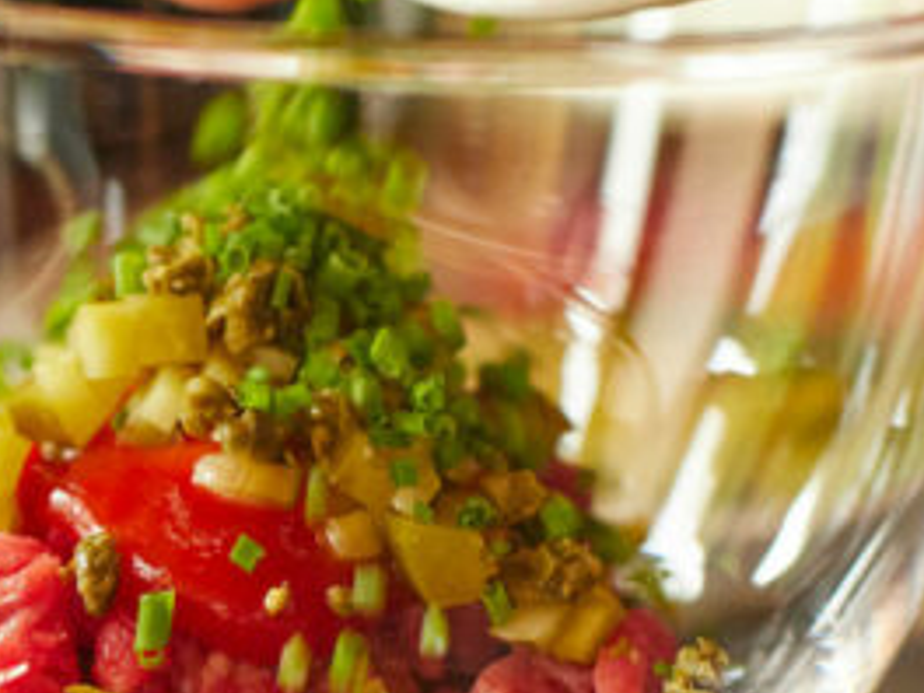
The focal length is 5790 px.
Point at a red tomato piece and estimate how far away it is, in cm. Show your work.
Position in the image: (197, 544)
Opposite edges: (50, 460), (337, 628)
Apparent size = sqrt((337 - 50)^2 + (628 - 460)^2) = 333 px
Real size: about 2.3 cm
Depth = focal length * real size / apparent size = 5790 * 2.3 / 333 = 40.0 cm
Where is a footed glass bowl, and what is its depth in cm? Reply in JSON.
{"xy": [260, 530], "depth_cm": 40.2}
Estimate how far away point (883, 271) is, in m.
0.419
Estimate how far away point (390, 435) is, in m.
0.402
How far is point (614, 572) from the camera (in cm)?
41.2
